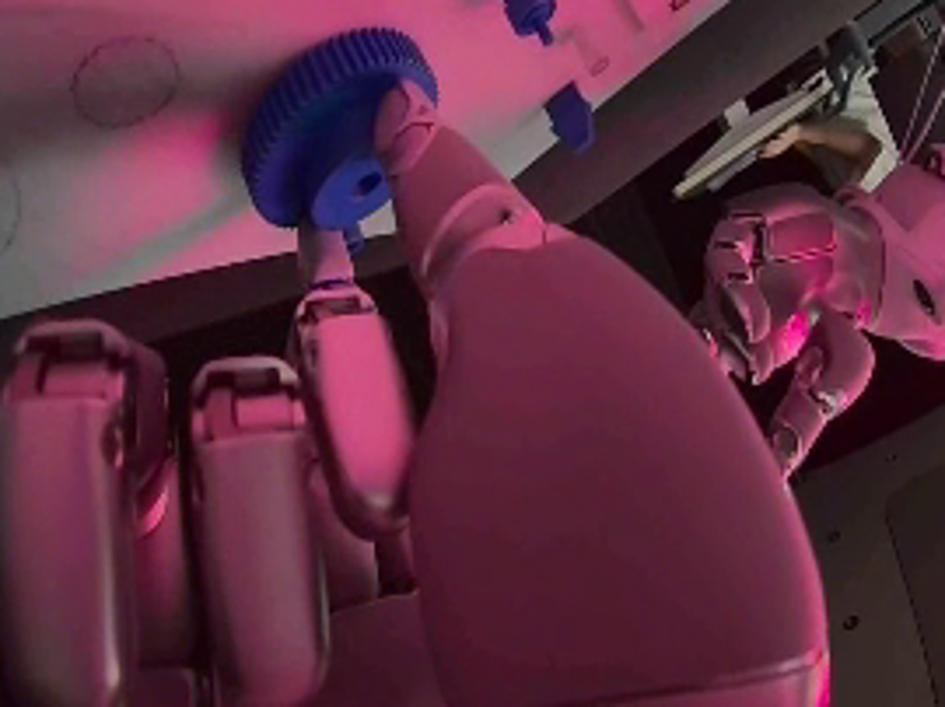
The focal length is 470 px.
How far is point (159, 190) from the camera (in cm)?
11.9
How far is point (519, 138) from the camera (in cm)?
25.0
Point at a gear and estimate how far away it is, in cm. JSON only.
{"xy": [341, 131], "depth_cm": 11.9}
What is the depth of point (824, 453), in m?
2.39
